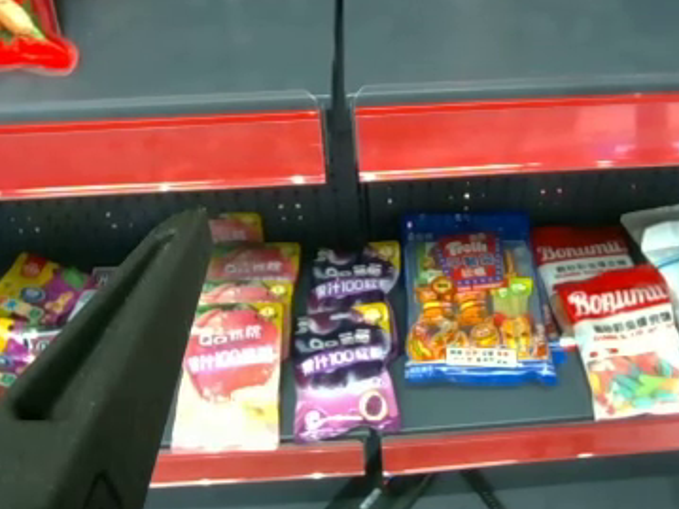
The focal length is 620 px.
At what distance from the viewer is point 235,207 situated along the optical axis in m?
0.76

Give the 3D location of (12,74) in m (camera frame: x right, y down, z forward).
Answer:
(-0.178, -0.099, 0.361)

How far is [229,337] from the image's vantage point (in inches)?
25.81

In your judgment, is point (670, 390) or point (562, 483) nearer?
point (670, 390)

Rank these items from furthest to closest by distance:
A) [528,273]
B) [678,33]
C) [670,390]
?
1. [528,273]
2. [670,390]
3. [678,33]

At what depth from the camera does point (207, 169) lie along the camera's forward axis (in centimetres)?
33.1

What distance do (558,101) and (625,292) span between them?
392 mm

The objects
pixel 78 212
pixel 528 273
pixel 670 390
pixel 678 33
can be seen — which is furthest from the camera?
pixel 78 212

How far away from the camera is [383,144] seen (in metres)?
0.32

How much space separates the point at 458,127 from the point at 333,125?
0.07m

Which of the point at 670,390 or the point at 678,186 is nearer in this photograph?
the point at 670,390

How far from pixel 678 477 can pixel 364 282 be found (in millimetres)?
598

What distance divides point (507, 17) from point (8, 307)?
2.200 feet

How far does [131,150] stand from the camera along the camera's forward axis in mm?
333

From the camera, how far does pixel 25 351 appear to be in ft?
2.36

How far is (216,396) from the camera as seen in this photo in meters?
0.63

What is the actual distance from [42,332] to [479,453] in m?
0.50

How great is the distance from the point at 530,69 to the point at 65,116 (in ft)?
0.80

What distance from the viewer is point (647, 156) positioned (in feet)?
1.03

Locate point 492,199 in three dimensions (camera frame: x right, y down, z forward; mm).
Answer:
(188, -66, 735)

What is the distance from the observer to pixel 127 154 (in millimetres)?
334

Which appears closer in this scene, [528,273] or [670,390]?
[670,390]

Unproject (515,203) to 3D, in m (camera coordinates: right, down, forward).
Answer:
(0.218, -0.062, 0.737)
